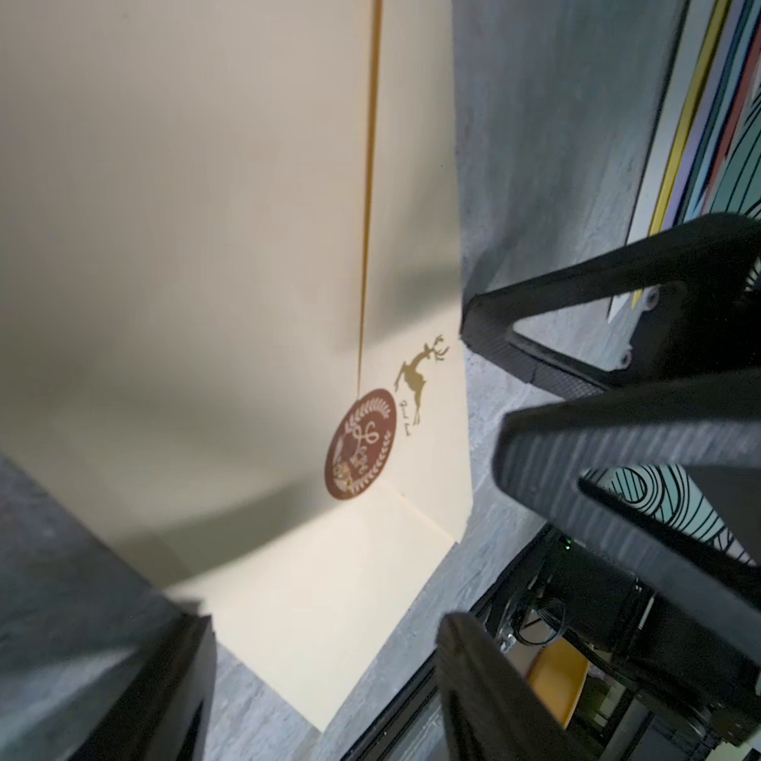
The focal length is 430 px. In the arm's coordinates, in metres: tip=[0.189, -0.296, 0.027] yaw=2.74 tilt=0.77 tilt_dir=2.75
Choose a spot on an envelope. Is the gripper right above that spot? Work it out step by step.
Envelope: at (127, 212)
Going straight down, the gripper lands at: (264, 568)
Offset right in the picture ≈ -0.020 m
Offset up in the picture ≈ 0.082 m
Picture right, in the arm's axes = (cos(yaw), sin(yaw)) = (cos(2.74), sin(2.74)) = (-0.920, 0.391)
Picture up, in the arm's axes = (-sin(yaw), cos(yaw)) = (-0.391, -0.920)
Move = offset right · picture right + offset up · picture up = -0.020 · (-0.920, 0.391) + 0.082 · (-0.391, -0.920) = (-0.014, -0.083) m
New position = tip + move = (0.189, -0.296) + (-0.014, -0.083) = (0.175, -0.379) m
Distance to move = √((-0.014)² + (-0.083)²) = 0.084 m
Lined up (within 0.02 m)? 0.084 ≥ 0.02, so no
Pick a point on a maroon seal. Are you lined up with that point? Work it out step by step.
Maroon seal: at (363, 437)
Going straight down, the gripper lands at: (264, 568)
Offset right in the picture ≈ 0.036 m
Offset up in the picture ≈ 0.022 m
Picture right, in the arm's axes = (cos(yaw), sin(yaw)) = (cos(2.74), sin(2.74)) = (-0.920, 0.391)
Picture up, in the arm's axes = (-sin(yaw), cos(yaw)) = (-0.391, -0.920)
Move = offset right · picture right + offset up · picture up = 0.036 · (-0.920, 0.391) + 0.022 · (-0.391, -0.920) = (-0.042, -0.006) m
New position = tip + move = (0.189, -0.296) + (-0.042, -0.006) = (0.147, -0.302) m
Distance to move = √((-0.042)² + (-0.006)²) = 0.042 m
Lined up (within 0.02 m)? 0.042 ≥ 0.02, so no
